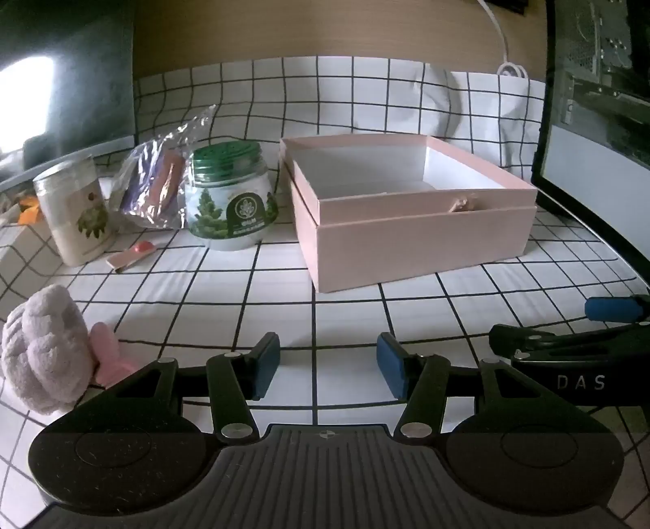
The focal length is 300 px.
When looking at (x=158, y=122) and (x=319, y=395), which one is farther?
(x=158, y=122)

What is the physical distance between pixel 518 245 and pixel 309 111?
323 millimetres

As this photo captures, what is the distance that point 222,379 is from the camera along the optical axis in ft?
0.263

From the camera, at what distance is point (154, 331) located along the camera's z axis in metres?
0.180

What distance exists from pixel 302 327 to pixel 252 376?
94 millimetres

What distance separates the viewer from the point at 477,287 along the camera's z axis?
0.215 meters

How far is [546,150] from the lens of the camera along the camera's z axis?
337mm

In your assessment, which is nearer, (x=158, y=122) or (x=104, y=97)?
(x=104, y=97)

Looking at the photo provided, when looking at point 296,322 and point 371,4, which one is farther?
point 371,4

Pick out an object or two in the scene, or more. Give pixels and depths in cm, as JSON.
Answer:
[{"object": "grid-cloth worktop", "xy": [252, 293], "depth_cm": 21.7}]

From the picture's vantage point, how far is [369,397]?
14.7cm

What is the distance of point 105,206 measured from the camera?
26.1cm

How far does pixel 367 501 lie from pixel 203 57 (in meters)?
0.543

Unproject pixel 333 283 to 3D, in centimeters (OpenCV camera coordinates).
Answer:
(0.4, 1.4, 21.1)

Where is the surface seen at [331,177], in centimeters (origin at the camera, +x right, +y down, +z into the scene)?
(0.3, -10.7, 37.0)

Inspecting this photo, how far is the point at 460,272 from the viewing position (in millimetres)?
230

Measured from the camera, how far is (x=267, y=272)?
0.782 ft

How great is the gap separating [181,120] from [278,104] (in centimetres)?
16.4
